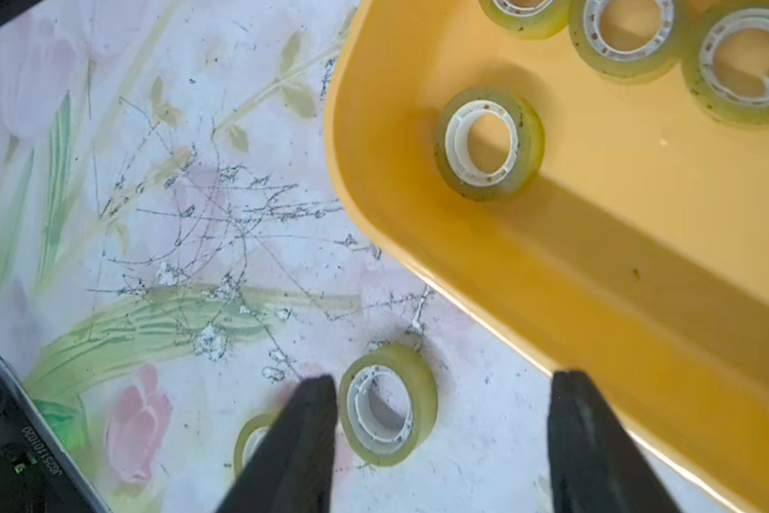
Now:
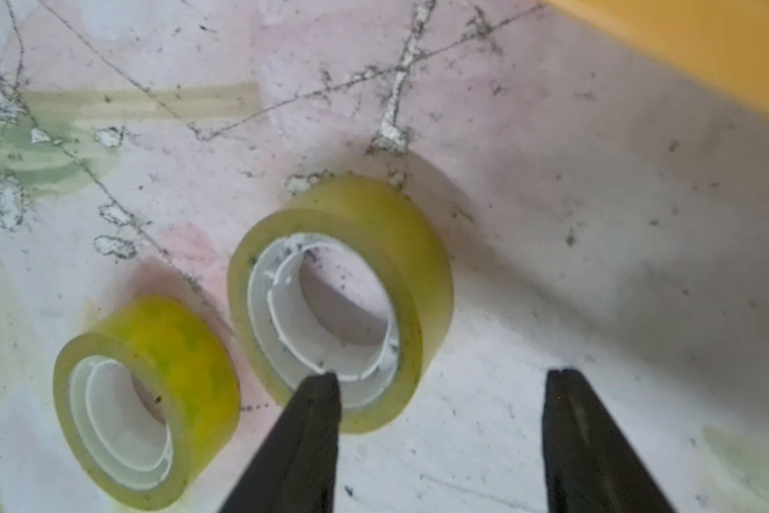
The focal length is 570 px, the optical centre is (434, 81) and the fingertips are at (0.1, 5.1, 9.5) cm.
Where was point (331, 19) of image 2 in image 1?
[396, 272]
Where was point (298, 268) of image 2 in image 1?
[368, 387]
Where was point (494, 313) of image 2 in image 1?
[454, 416]
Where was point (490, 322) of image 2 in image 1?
[452, 420]
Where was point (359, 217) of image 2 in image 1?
[400, 362]
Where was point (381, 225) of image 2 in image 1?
[409, 366]
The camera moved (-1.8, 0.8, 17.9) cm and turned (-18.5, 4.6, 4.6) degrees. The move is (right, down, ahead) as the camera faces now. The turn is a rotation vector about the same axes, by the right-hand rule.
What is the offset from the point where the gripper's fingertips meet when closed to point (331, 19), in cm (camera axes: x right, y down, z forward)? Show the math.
Same point in image 1: (396, 272)
Lens distortion: small, but non-square pixels can throw off triangulation
Estimated depth ≈ 12.1 cm
Right of the camera = (x - centre x) · depth / focal length = (331 - 434) · 12.1 / 570 = -2.2 cm
Down from the camera = (y - centre y) · depth / focal length = (19 - 81) · 12.1 / 570 = -1.3 cm
From the fingertips = (right, down, depth) - fingertips = (-2.2, -1.3, 12.1) - (0.1, 5.1, 9.5) = (-2.3, -6.4, 2.6) cm
Between the fingers? no
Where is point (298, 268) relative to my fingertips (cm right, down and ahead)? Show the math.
Same point in image 1: (368, 387)
Lens distortion: small, but non-square pixels can throw off triangulation
Estimated depth ≈ 12.8 cm
Right of the camera ≈ -3.1 cm
Down from the camera ≈ 3.9 cm
From the fingertips = (right, down, depth) - fingertips = (-3.1, 3.9, 12.8) - (0.1, 5.1, 9.5) = (-3.2, -1.2, 3.3) cm
Between the fingers? no
